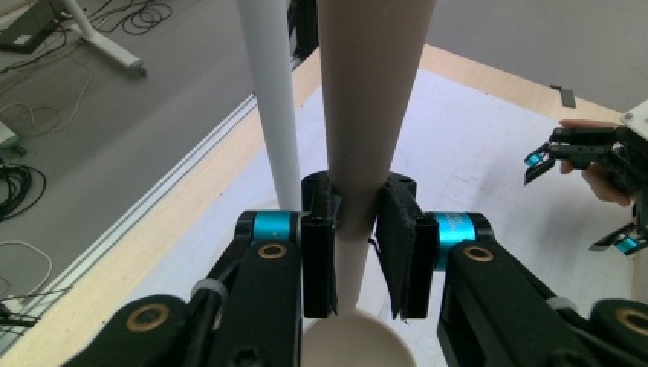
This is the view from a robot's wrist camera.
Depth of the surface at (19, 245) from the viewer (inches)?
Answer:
42.7 inches
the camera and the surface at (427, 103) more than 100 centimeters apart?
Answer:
no
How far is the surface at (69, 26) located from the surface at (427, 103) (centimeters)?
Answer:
196.7 centimeters
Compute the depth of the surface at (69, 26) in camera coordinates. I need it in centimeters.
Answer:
167.8 centimeters
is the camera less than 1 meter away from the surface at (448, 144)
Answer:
yes
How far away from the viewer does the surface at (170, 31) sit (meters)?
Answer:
1.681 meters
